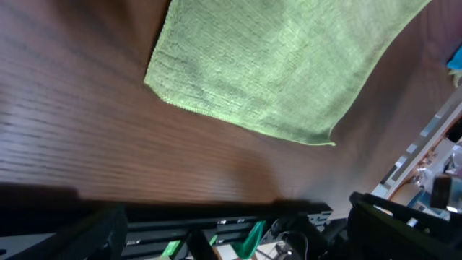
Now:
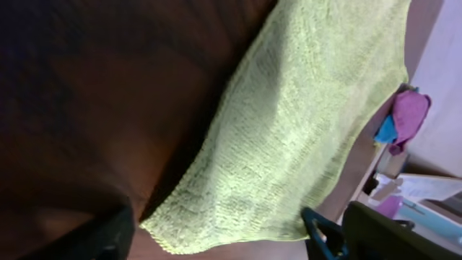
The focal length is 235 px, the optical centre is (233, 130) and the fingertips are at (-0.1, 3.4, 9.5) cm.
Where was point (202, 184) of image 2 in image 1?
[173, 49]
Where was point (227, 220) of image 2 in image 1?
[217, 98]
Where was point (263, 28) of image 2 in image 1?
out of view
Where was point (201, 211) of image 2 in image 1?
[176, 69]
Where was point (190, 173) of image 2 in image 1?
[162, 39]
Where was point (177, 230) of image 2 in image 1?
[162, 80]
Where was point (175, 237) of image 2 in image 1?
[163, 86]
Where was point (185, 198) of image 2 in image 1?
[161, 56]
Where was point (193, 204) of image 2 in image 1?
[167, 61]
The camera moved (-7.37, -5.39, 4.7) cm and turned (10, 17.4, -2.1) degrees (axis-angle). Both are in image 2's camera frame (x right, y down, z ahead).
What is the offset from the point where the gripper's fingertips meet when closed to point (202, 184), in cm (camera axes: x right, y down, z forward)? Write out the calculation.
Match in image 1: (173, 49)
Lens distortion: small
Without the rotation = (173, 49) rotated by (-10, -17.4, 2.1) degrees = (96, 82)
Parallax in x = 96 - 202 = -106 px
Pixels from centre = 96 - 233 = -137 px
Depth = (focal length · move right - pixels from centre · move ahead) / parallax = (235 · (-7.37) - (-137) · 4.7) / (-106) = (-1731.95 - (-643.9)) / (-106) = -1088.05 / (-106) = 10.3 cm
Right of the camera = (x - centre x) · depth / focal length = (202 - 233) · 10.3 / 235 = -1.4 cm
Down from the camera = (y - centre y) · depth / focal length = (184 - 130) · 10.3 / 235 = 2.4 cm
From the fingertips = (right, down, depth) - fingertips = (-1.4, 2.4, 10.3) - (-0.1, 3.4, 9.5) = (-1.3, -1.0, 0.8) cm
Between the fingers? maybe
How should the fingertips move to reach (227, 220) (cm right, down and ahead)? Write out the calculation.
Match in image 1: (217, 98)
Lens distortion: small
Without the rotation = (217, 98) rotated by (-10, -17.4, 2.1) degrees = (142, 137)
Parallax in x = 142 - 227 = -85 px
Pixels from centre = 142 - 233 = -91 px
Depth = (focal length · move right - pixels from centre · move ahead) / parallax = (235 · (-7.37) - (-91) · 4.7) / (-85) = (-1731.95 - (-427.7)) / (-85) = -1304.25 / (-85) = 15.3 cm
Right of the camera = (x - centre x) · depth / focal length = (227 - 233) · 15.3 / 235 = -0.4 cm
Down from the camera = (y - centre y) · depth / focal length = (220 - 130) · 15.3 / 235 = 5.9 cm
From the fingertips = (right, down, depth) - fingertips = (-0.4, 5.9, 15.3) - (-0.1, 3.4, 9.5) = (-0.3, 2.5, 5.8) cm
Between the fingers? no
